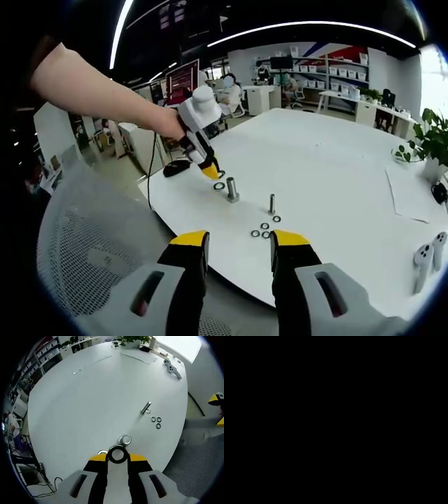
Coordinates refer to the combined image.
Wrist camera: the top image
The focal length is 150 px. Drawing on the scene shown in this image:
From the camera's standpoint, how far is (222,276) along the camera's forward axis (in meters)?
0.218

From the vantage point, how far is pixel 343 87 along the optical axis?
3494mm

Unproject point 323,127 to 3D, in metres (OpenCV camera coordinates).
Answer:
(0.524, -0.229, 0.732)

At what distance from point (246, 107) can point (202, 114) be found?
406.1cm

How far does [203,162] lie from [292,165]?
0.312 meters

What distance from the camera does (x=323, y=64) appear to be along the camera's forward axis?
140.96 inches

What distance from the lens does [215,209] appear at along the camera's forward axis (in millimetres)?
364

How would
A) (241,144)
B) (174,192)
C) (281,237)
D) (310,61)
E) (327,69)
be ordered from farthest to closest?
(310,61) → (327,69) → (241,144) → (174,192) → (281,237)

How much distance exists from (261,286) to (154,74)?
6.517 m

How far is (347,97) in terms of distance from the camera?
206.5 centimetres

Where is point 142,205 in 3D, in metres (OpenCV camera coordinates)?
(-0.309, 0.130, 0.417)

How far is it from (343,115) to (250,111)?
3052 mm

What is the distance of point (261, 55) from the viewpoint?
15.569 ft

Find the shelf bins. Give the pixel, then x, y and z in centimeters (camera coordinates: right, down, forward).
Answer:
(340, 71), at (363.6, -323.6, 322.9)

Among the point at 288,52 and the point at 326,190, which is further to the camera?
the point at 288,52

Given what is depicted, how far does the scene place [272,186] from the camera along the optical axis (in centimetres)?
40.8

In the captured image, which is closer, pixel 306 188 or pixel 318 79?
pixel 306 188

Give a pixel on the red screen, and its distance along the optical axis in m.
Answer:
(182, 76), 0.682 m

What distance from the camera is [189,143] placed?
0.276 m
